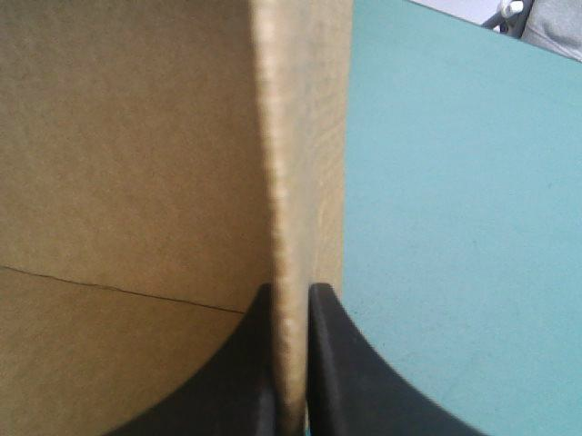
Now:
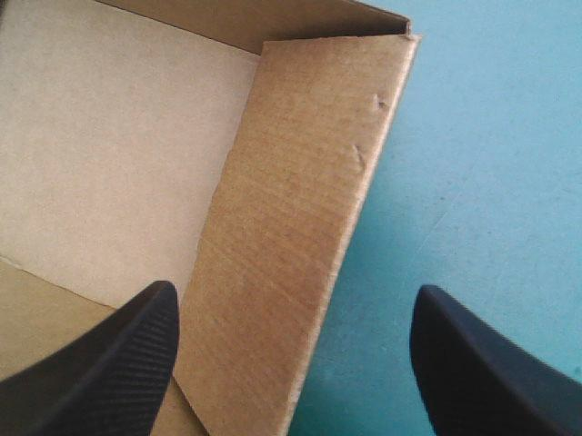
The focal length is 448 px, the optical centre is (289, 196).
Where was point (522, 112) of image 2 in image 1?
[418, 264]
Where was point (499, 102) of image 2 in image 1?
[404, 254]
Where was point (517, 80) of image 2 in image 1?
[417, 243]
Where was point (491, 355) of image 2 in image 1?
on the gripper
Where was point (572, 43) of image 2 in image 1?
[453, 228]
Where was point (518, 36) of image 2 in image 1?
[421, 217]
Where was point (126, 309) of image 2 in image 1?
on the gripper
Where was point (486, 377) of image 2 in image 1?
on the gripper
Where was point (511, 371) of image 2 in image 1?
on the gripper
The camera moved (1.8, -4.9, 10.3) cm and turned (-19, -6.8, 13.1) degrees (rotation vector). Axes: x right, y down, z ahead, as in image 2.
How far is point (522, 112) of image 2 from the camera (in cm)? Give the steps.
Same point in image 1: (418, 264)
Lens distortion: small
With the camera's turn undone = (418, 264) rotated by (19, 6.8, -13.1) degrees = (476, 75)
Parallax in x = 476 − 522 = -46 px
Pixels from centre = 476 − 289 = 187 px
Depth = (focal length × move right − pixels from centre × move ahead) ÷ parallax = (448 × 1.8 − 187 × 10.3) ÷ (-46) = (806.4 − 1926.1) ÷ (-46) = -1119.7 ÷ (-46) = 24.3 cm
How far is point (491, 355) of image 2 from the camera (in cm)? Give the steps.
Same point in image 1: it moves with the camera, so can't triangulate
Estimated depth ≈ 8.4 cm
